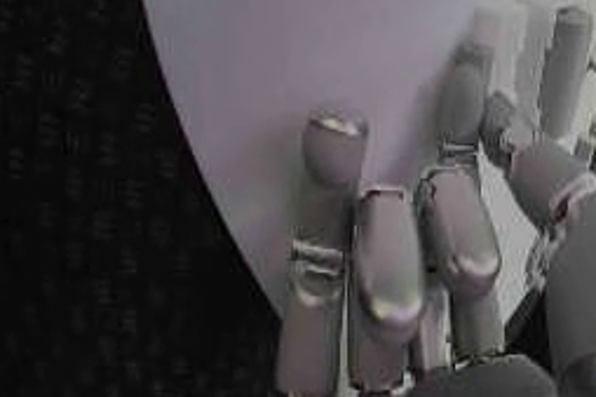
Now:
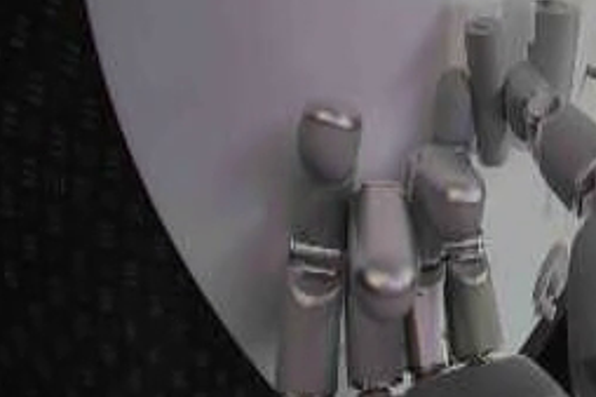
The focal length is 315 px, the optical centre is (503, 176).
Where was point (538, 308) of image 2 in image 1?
[529, 280]
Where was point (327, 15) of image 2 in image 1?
[368, 25]
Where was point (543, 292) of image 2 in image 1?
[534, 265]
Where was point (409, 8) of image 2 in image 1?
[439, 16]
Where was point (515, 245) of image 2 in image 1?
[512, 225]
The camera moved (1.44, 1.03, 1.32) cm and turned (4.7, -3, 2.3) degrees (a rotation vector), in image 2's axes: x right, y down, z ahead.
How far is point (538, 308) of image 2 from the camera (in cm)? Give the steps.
Match in image 1: (529, 280)
Lens distortion: too large to triangulate
Estimated depth ~ 35.4 cm
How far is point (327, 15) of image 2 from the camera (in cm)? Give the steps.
Match in image 1: (368, 25)
Lens distortion: too large to triangulate
Estimated depth ~ 8.3 cm
